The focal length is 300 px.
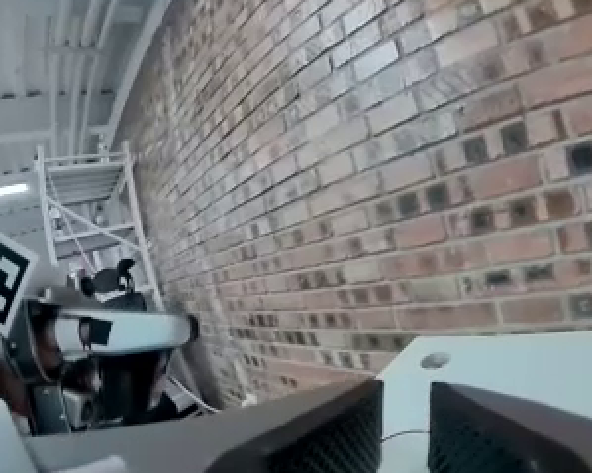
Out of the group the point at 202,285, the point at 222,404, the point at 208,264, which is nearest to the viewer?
the point at 208,264

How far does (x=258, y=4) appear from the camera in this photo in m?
0.824

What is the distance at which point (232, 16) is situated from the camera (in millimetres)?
939

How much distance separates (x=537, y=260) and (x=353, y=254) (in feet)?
1.341

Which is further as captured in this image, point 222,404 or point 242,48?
point 222,404

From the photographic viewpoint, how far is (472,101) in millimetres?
418

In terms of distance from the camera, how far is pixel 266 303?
105.3 centimetres

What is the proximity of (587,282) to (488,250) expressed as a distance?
181 millimetres

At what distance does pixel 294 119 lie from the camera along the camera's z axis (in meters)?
0.773

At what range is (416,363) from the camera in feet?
1.628

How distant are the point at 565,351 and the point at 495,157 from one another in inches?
13.60

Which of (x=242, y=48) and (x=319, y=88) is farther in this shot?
(x=242, y=48)

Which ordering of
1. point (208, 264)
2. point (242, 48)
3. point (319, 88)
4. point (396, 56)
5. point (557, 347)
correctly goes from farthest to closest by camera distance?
point (208, 264), point (242, 48), point (319, 88), point (396, 56), point (557, 347)

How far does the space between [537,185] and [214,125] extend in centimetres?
105.5

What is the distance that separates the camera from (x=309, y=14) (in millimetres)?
671

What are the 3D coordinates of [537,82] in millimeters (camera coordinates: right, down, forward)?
(349, -250, 327)

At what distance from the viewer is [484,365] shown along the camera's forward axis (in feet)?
1.302

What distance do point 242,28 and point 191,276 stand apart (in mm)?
1134

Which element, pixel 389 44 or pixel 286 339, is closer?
pixel 389 44

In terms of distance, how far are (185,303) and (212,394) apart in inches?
24.21

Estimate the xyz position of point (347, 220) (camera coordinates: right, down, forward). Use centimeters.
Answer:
(11.6, -3.7, 69.1)

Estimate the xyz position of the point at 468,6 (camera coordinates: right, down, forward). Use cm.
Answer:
(26.2, -40.9, 38.3)

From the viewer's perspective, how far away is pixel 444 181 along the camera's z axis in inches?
19.21
